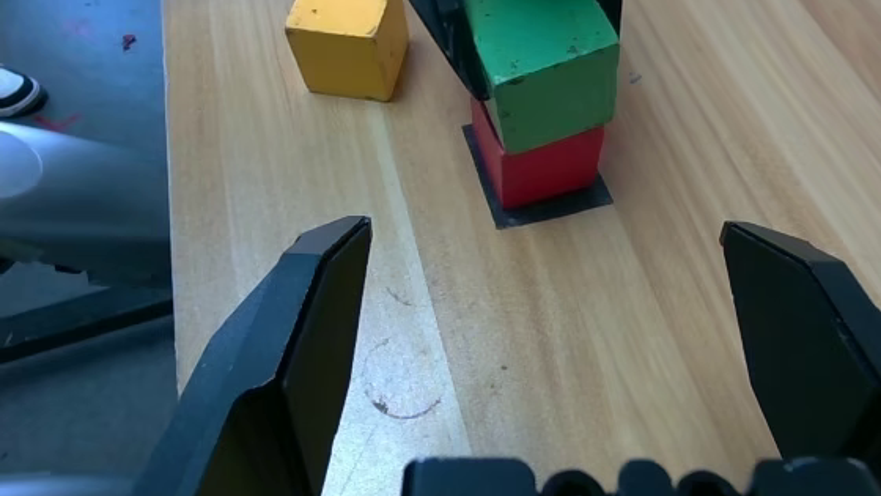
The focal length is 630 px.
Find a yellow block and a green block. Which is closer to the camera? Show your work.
Yellow block: pixel (348, 33), depth ≈ 24.5 cm
Green block: pixel (546, 41), depth ≈ 18.6 cm
Comparison: 18.6 < 24.5
Closer to the camera: green block
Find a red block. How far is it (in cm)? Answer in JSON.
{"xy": [560, 167], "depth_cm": 23.4}
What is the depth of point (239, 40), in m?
0.295
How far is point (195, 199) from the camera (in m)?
0.249
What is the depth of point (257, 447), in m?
0.079
